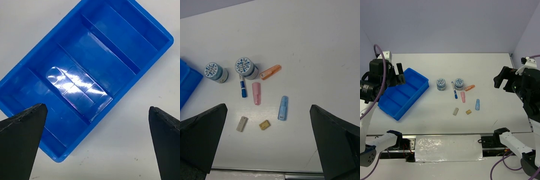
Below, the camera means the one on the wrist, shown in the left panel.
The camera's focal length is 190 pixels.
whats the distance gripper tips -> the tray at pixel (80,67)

Approximately 32.0 centimeters.

